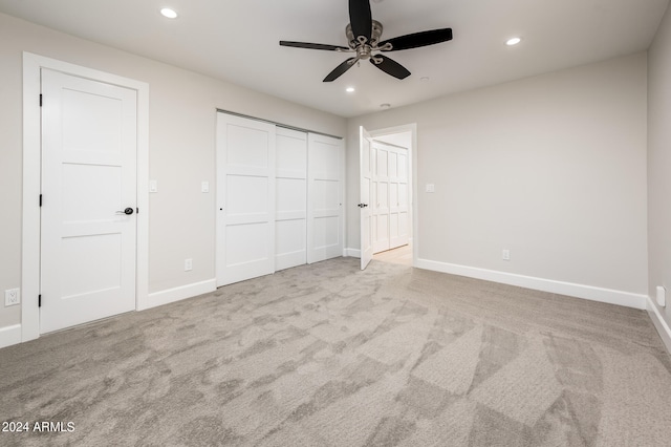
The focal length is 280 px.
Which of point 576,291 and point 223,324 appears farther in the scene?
point 576,291

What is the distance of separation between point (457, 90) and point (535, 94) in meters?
0.89

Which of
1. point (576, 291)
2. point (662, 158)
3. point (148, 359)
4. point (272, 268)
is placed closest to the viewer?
point (148, 359)

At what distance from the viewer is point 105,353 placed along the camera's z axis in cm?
200

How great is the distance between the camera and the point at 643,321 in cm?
245

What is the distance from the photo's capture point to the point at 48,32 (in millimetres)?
2301

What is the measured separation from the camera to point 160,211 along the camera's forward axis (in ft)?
9.64

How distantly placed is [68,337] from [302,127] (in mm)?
3616

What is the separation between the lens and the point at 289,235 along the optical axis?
4.38 m

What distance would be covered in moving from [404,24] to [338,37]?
0.57 m

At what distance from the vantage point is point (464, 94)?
382 centimetres

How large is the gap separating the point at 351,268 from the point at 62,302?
3233mm

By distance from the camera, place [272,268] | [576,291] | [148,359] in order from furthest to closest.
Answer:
[272,268]
[576,291]
[148,359]

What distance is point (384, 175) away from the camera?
18.5ft

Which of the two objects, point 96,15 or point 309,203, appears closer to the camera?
point 96,15

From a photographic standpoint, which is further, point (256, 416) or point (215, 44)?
point (215, 44)

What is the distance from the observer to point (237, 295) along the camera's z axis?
3.18m

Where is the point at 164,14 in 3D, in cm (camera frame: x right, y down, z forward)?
(-133, -162, 218)

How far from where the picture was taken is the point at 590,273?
303cm

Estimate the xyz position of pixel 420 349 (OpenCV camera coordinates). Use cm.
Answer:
(61, 90, 201)

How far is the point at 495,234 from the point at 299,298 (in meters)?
2.63

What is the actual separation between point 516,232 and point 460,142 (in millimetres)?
1395

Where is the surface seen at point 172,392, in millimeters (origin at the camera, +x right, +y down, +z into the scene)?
(-907, 943, 1568)
